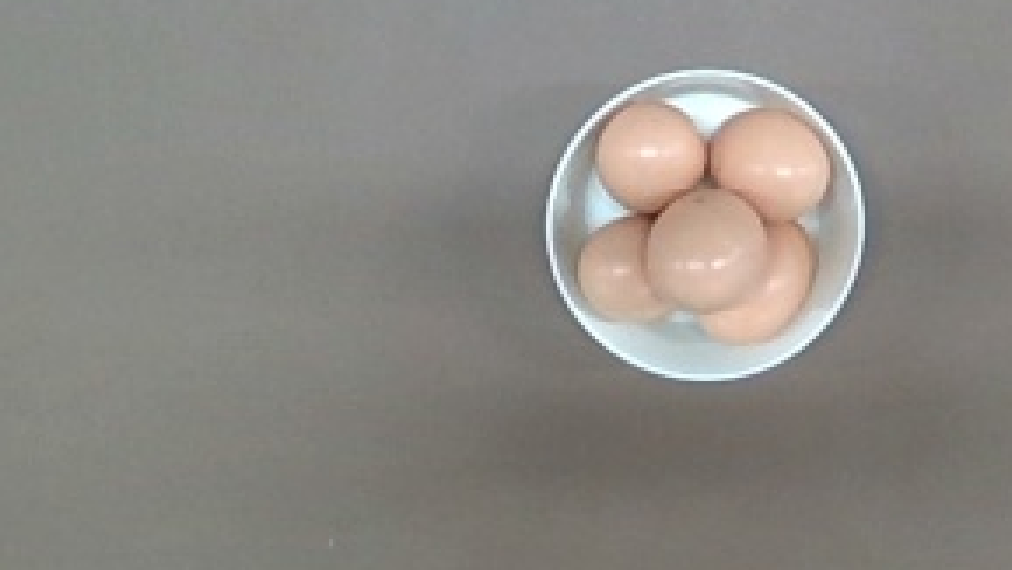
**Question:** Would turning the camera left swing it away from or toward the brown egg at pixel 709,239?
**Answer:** away from

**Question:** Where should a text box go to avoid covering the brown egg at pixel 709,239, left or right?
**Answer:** left

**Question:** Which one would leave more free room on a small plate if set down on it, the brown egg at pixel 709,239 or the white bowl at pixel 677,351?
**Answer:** the brown egg

